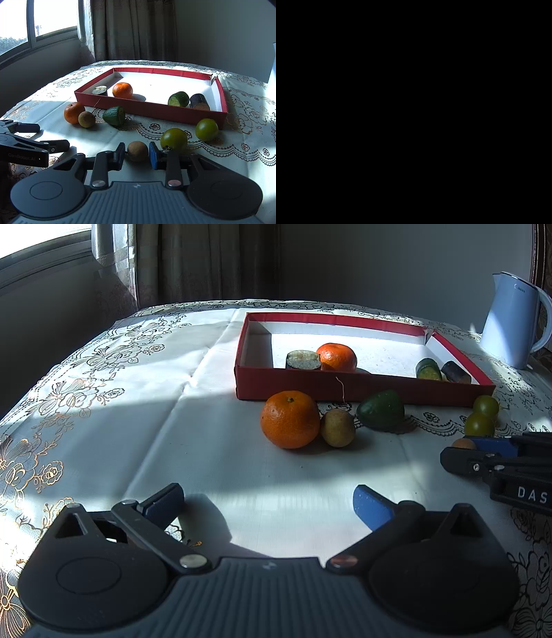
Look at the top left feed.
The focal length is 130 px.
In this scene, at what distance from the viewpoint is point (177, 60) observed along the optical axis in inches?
48.13

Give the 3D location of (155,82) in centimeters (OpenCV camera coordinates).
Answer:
(5.2, -8.9, 35.3)

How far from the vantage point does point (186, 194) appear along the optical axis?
47 mm

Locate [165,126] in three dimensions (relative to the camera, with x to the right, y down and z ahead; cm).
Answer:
(4.7, 1.9, 21.0)

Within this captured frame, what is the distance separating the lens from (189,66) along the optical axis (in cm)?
51.9

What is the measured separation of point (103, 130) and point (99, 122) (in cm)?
2.6

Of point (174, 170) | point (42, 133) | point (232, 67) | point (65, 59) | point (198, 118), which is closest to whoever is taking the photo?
point (174, 170)

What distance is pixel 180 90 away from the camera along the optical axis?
0.31 m

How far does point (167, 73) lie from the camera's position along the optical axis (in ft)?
1.17

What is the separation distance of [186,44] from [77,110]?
124.8cm

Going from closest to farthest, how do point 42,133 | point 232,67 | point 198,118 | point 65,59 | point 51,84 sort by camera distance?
1. point 198,118
2. point 42,133
3. point 51,84
4. point 65,59
5. point 232,67

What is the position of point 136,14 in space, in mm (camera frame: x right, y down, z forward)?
(-2, -743, 747)

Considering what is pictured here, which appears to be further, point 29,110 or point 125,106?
point 29,110

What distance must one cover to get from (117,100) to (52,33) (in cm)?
89.7

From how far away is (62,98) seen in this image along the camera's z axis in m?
0.34

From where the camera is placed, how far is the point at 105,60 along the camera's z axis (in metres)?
0.79

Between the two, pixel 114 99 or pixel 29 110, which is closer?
pixel 114 99

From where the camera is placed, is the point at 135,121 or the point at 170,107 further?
the point at 135,121

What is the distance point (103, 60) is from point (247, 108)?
0.82 m

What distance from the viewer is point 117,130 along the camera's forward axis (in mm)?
211

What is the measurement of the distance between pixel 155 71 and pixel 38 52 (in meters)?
0.84

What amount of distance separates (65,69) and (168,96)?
0.83 meters

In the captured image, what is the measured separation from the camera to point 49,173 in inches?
2.18
